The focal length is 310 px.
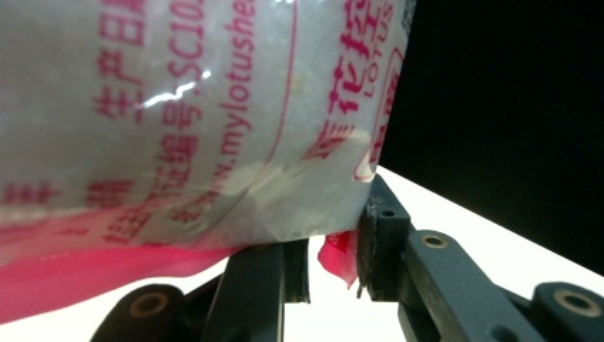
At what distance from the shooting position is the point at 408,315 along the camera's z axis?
73 mm

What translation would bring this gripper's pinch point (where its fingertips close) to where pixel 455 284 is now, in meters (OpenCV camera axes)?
(0.019, 0.014, -0.055)

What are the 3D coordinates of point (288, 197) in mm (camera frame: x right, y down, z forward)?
(-3, 6, 67)

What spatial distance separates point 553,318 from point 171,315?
6.7cm

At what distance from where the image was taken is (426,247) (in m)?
0.070

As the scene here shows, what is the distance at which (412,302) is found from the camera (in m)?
0.072

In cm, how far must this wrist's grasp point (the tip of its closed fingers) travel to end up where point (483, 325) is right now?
7.0

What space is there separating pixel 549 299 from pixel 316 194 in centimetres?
4.8

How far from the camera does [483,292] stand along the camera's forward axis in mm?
56

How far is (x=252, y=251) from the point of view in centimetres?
7.0

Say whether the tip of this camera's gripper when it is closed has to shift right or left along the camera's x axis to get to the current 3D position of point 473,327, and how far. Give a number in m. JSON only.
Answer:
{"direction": "right", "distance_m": 0.018}

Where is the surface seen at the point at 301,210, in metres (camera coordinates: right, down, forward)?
(0.000, 0.009, 0.070)

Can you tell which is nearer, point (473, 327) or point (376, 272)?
point (473, 327)

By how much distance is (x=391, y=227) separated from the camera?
0.075 meters

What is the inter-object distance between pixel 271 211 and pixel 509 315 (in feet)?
0.153

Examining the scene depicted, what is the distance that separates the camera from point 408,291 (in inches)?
2.88

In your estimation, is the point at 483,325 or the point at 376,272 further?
the point at 376,272

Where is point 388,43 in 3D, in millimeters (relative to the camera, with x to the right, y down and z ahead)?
(17, -25, 60)

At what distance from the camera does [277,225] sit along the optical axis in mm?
69

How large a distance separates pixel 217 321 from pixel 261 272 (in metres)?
0.014

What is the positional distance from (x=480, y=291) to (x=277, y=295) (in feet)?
0.122

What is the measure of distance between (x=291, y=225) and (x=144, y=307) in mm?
33

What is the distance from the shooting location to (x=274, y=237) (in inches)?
2.78
